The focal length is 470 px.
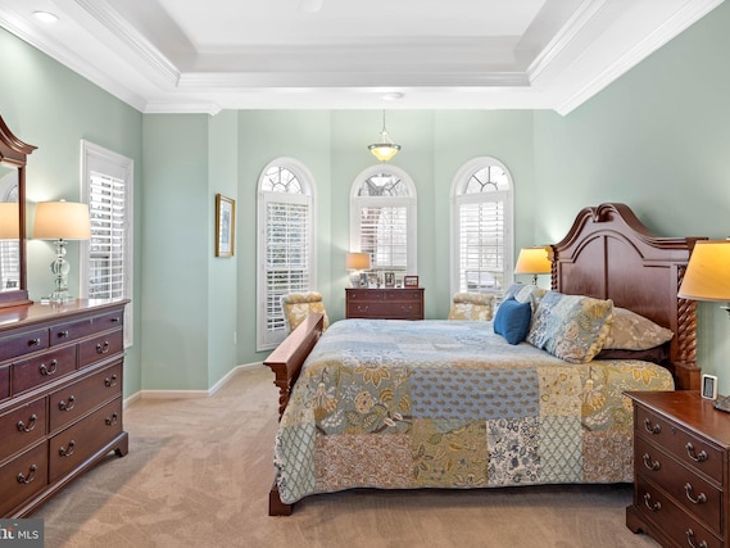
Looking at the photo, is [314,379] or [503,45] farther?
[503,45]

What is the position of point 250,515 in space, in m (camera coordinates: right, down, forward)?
(-0.61, 1.30, 2.53)

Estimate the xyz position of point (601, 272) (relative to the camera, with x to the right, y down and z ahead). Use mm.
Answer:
(1797, -9, 3586)

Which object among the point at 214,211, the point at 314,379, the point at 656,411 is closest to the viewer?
the point at 656,411

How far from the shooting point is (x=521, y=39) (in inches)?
156

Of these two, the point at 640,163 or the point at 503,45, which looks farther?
the point at 503,45

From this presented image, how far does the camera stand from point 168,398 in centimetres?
463

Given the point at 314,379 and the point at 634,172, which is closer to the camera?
the point at 314,379

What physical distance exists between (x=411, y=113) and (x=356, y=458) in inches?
206

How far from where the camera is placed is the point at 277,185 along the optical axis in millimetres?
6295

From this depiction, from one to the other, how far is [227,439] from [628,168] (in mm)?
3635

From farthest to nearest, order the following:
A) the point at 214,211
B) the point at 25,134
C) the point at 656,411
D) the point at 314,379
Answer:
the point at 214,211, the point at 25,134, the point at 314,379, the point at 656,411

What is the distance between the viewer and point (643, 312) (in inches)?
121

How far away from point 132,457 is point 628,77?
4.51 meters

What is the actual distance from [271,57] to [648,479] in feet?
13.3

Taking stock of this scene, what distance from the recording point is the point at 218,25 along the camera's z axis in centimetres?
370

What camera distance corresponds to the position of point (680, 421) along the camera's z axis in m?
1.98

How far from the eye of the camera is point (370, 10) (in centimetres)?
351

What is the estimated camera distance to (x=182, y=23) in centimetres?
368

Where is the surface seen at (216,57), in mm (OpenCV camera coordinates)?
(-1301, -1894, 4119)

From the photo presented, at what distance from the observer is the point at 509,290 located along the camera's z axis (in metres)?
4.16

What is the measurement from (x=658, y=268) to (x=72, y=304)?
3.65 m

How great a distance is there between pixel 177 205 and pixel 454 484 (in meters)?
3.60
